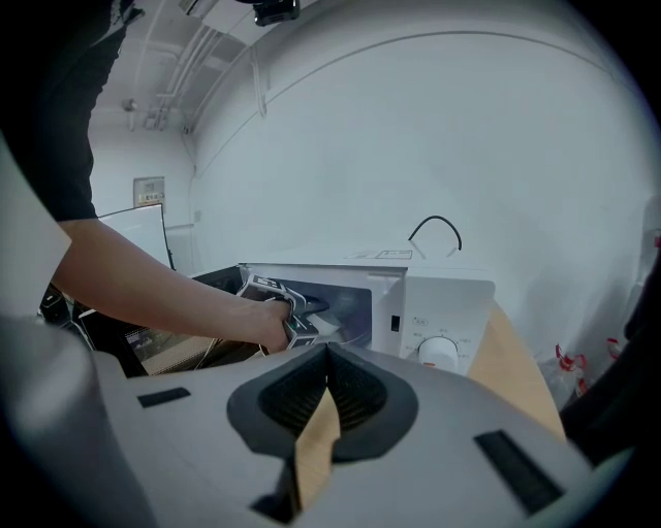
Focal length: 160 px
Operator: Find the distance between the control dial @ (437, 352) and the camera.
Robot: 0.112m.
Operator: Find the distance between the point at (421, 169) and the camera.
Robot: 0.527m.
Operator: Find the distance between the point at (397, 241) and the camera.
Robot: 0.656m.
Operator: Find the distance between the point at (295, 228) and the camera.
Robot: 0.921m.
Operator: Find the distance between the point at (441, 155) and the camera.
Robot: 0.471m.
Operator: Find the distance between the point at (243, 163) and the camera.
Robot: 1.039m.
